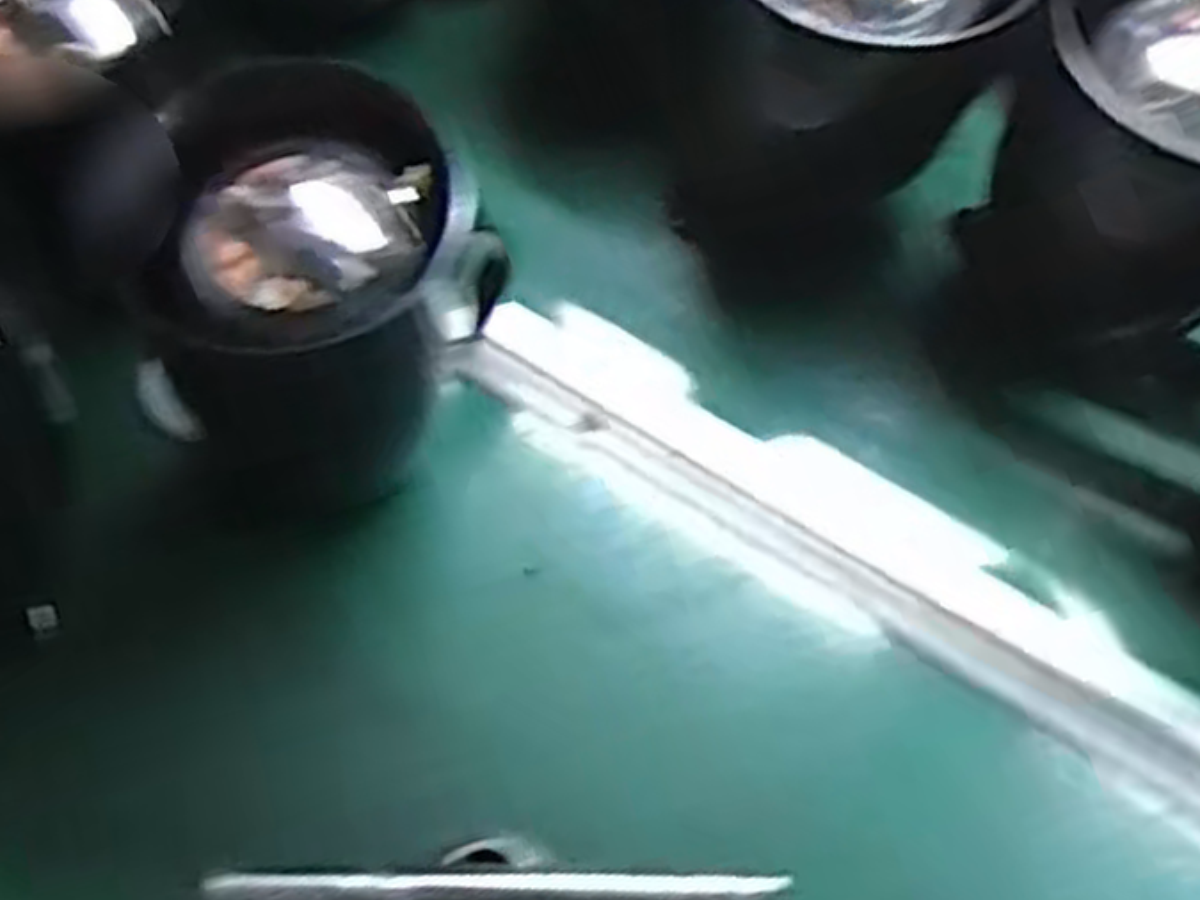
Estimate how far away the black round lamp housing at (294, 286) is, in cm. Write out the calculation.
Opposite edges: (317, 58), (317, 514)
True span ≈ 18.9 cm
Span in pixels = 514 − 58 = 456 px
Focal length ≈ 1400 px
Depth = focal length × true span / span in pixels = 1400 × 18.9 / 456 = 58.0 cm
